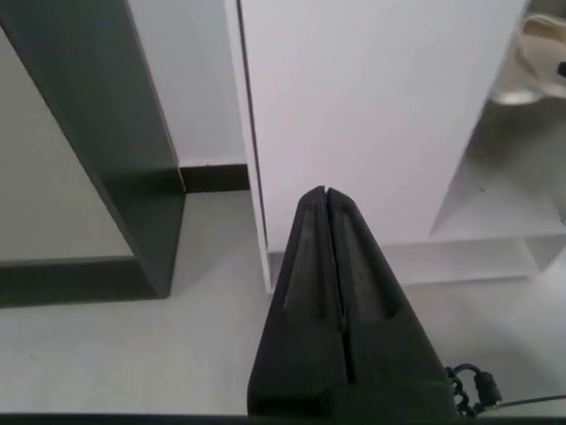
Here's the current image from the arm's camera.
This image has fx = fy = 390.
Operator: what is the distance from camera to the surface at (191, 291) minus the distance to the surface at (72, 399)
[A] 10.5 cm
[B] 6.3 cm
Robot: A
Operator: what is the distance from camera to the surface at (147, 203) minus the distance to the surface at (357, 38)
[A] 7.1 cm
[B] 3.8 cm
[C] 13.5 cm
[D] 25.5 cm
Robot: D
Operator: what is the distance from camera to the surface at (225, 110) minus the distance to the surface at (60, 53)
[A] 6.8 cm
[B] 14.3 cm
[C] 3.2 cm
[D] 30.3 cm
Robot: D
Operator: How far is the surface at (156, 272) from me, looking through this camera?
[A] 59.3 cm
[B] 24.2 cm
[C] 92.7 cm
[D] 37.9 cm
Robot: A
